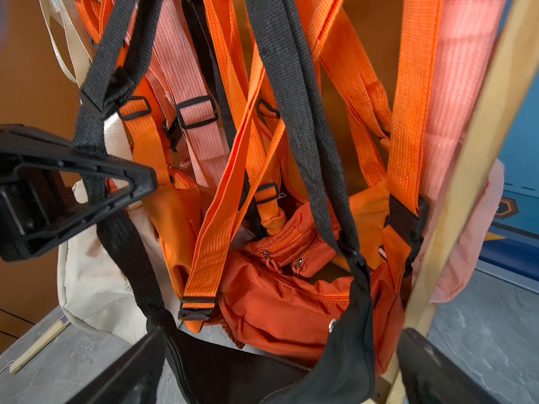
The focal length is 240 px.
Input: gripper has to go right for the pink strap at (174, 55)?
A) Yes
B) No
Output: B)
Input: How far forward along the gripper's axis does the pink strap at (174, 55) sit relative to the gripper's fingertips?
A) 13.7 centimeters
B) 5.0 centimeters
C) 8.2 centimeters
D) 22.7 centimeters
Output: D)
